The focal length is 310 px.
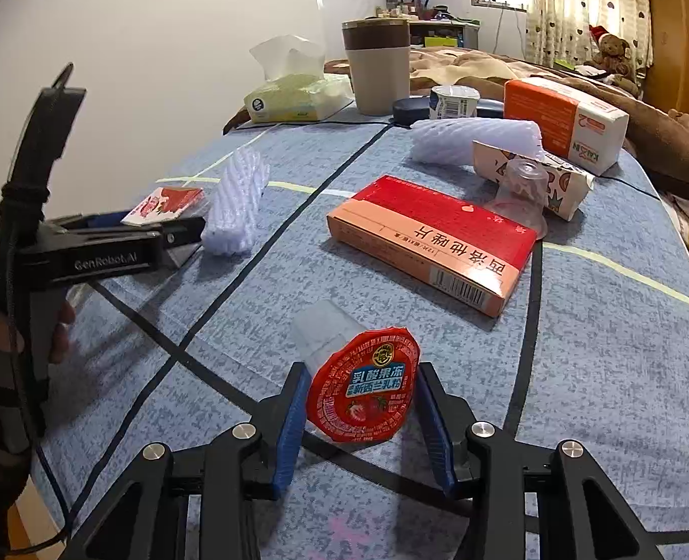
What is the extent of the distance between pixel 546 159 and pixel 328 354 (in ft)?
0.642

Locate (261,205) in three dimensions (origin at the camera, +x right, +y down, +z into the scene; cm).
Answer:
(-6.5, -5.9, 23.5)

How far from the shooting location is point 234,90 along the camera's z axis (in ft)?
4.043

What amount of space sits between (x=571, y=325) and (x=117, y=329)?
0.271 metres

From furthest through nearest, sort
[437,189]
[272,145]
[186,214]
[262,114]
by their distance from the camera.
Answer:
1. [262,114]
2. [272,145]
3. [437,189]
4. [186,214]

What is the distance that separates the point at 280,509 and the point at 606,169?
1.218 ft

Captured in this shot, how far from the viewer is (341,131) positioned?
324 mm

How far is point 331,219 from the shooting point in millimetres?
181

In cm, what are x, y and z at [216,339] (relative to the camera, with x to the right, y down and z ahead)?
(-6.8, 3.0, 15.2)

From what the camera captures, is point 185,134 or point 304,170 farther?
point 185,134

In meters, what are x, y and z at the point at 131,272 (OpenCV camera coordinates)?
(-0.108, -0.005, 0.130)

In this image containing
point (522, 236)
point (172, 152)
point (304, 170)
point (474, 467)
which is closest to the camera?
point (474, 467)

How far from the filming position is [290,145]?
318 mm

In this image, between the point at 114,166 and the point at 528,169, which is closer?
the point at 528,169

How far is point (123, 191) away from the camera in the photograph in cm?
98.6

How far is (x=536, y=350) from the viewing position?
120 millimetres

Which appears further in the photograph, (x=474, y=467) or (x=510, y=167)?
(x=510, y=167)

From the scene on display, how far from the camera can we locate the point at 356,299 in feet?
0.513

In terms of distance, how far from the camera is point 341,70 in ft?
2.280

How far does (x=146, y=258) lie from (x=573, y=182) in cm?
24.6

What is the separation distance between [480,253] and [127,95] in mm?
1334

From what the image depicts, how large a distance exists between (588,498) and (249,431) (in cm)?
9.2

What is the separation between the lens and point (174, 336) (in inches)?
6.18
